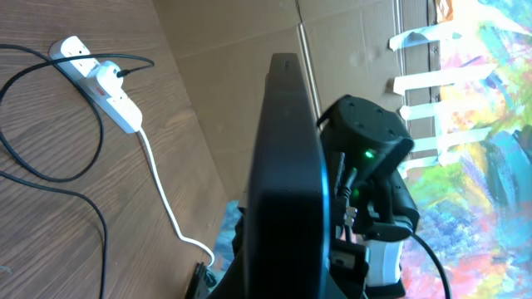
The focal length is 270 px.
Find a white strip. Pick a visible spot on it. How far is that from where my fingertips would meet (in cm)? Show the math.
Where the fingertips would meet: pixel (263, 245), depth ≈ 9.5 cm
White strip: pixel (474, 73), depth ≈ 91.1 cm
Ahead = object depth - fingertip depth = 91.1 - 9.5 = 81.6 cm
Right of the fingertips ≈ 71.0 cm
Down from the fingertips ≈ -29.5 cm
Straight-line distance = sqrt(ahead^2 + right^2 + down^2) = sqrt(81.6^2 + 71.0^2 + (-29.5)^2) = 112.1 cm
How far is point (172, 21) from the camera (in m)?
0.889
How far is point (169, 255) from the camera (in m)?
0.635
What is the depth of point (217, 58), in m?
0.927
